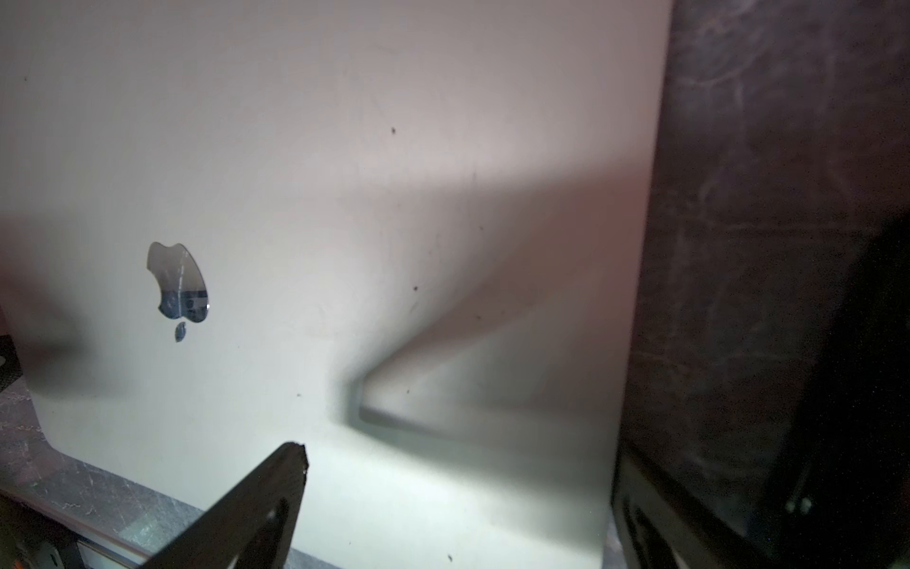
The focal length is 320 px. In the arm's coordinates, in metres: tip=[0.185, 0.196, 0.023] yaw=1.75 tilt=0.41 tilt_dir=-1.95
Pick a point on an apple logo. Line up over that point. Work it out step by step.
Apple logo: at (172, 265)
Going straight down, the gripper lands at: (458, 443)
Error right in the image ≈ -0.115 m
Error up in the image ≈ 0.046 m
Image right, in the arm's axes = (cos(yaw), sin(yaw)) = (cos(1.75), sin(1.75)) = (-0.178, 0.984)
Image up, in the arm's axes = (-sin(yaw), cos(yaw)) = (-0.984, -0.178)
Move = error right * image right + error up * image up = -0.115 * (-0.178, 0.984) + 0.046 * (-0.984, -0.178) = (-0.025, -0.121) m
Target = tip + move = (0.185, 0.196) + (-0.025, -0.121) = (0.160, 0.075) m
Distance to move = sqrt((-0.025)^2 + (-0.121)^2) = 0.124 m
Lined up already (within 0.02 m)? 0.124 >= 0.02, so no
